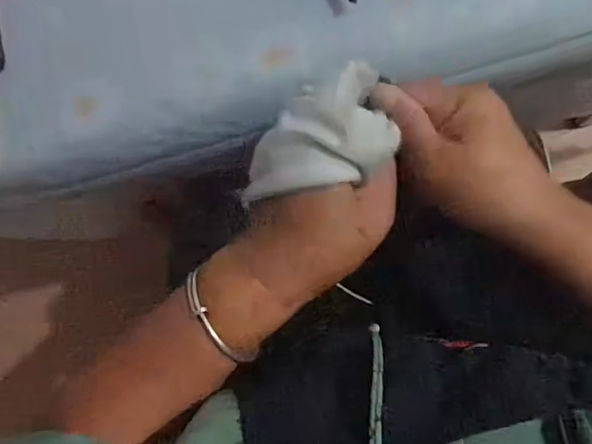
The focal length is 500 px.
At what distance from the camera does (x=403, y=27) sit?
333 mm

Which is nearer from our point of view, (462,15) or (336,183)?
(336,183)

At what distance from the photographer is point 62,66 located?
346 mm

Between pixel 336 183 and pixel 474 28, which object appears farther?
pixel 474 28

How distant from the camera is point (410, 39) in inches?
13.15

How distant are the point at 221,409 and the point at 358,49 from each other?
9.33 inches

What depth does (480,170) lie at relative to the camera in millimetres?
260

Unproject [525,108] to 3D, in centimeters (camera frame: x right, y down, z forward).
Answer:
(15.4, -7.6, 35.5)

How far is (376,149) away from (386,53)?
0.116 metres

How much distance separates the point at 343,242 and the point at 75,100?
8.68 inches

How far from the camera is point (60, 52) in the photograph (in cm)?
34.7

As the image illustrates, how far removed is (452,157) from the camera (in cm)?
26.1

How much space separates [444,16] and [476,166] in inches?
4.97

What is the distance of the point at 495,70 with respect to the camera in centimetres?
34.6

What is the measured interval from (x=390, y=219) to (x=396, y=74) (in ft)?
0.389

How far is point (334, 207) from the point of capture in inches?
9.88

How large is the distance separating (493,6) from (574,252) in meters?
0.171

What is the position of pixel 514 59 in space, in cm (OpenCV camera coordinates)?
(14.2, -10.6, 34.6)

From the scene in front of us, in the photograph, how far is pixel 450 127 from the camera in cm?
26.3

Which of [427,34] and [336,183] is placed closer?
[336,183]

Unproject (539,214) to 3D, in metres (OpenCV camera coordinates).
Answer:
(0.119, -0.003, 0.256)
